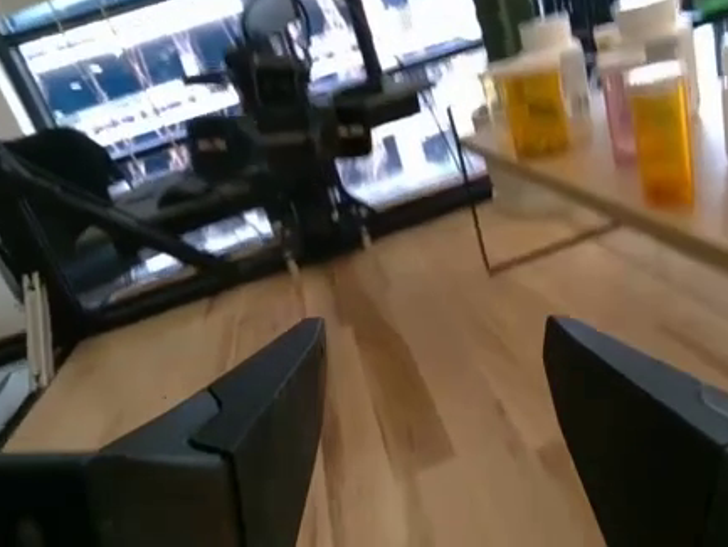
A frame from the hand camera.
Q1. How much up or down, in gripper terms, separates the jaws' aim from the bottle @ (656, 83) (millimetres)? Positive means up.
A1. +39

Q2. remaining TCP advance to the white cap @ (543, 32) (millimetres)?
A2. 364

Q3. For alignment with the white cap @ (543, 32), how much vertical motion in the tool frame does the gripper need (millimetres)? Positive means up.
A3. +62

